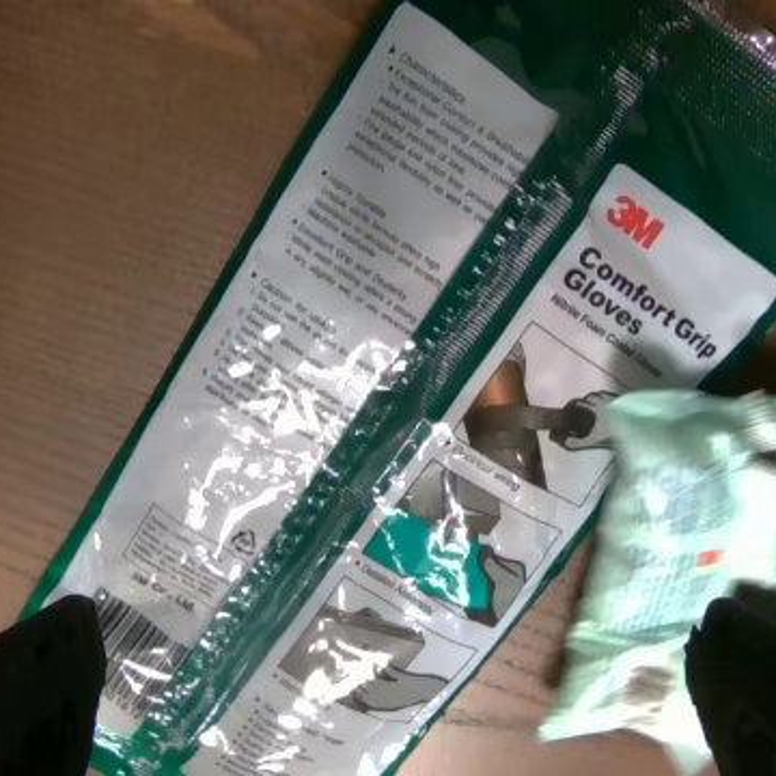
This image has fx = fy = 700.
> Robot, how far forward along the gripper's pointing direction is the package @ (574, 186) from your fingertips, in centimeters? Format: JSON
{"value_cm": 12.5}
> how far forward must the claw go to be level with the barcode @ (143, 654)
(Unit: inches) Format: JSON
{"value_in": 4.1}
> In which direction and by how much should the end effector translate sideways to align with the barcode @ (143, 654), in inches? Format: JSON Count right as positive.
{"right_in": -3.4}
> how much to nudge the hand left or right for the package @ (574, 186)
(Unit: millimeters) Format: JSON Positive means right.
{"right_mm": 50}
